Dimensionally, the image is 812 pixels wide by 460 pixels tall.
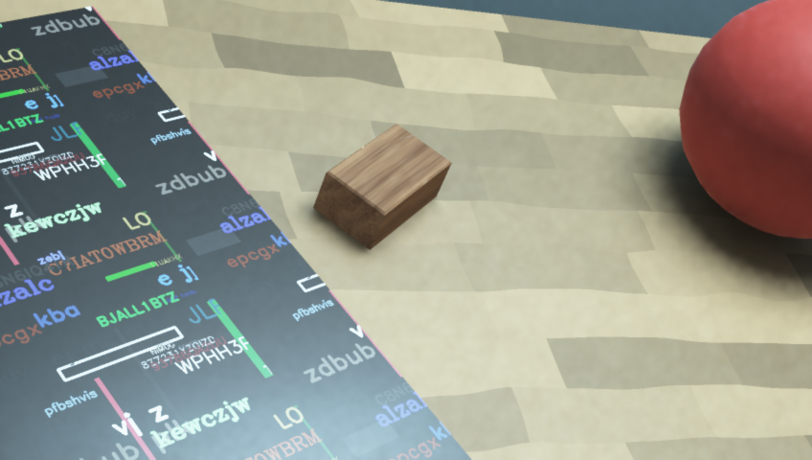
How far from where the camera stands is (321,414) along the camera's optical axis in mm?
291

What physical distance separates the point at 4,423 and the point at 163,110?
0.11 metres

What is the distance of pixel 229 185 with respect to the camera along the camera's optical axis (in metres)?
0.33

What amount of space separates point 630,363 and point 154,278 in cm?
14.6

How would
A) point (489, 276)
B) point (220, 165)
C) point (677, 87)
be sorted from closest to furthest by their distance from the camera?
1. point (220, 165)
2. point (489, 276)
3. point (677, 87)

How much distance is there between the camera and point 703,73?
0.42 meters

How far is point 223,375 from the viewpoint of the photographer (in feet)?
0.95

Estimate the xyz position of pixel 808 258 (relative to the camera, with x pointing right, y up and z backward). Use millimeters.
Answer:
(136, -10, -443)

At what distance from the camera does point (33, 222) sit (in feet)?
1.00

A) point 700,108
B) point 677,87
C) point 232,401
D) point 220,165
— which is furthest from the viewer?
point 677,87

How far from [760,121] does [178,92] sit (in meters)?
0.18

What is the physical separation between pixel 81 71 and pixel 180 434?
11.8 centimetres

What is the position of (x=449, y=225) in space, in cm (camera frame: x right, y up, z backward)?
(1.3, 0.1, -39.7)

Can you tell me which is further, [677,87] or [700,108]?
[677,87]

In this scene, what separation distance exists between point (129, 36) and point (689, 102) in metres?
0.18

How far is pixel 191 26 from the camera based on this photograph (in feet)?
1.40

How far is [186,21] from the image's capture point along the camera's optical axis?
16.82 inches

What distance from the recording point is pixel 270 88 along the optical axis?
1.366ft

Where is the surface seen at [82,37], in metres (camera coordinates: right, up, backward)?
(-0.088, 0.052, -0.358)

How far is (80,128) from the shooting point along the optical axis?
1.089ft

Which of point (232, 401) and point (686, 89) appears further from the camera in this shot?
point (686, 89)
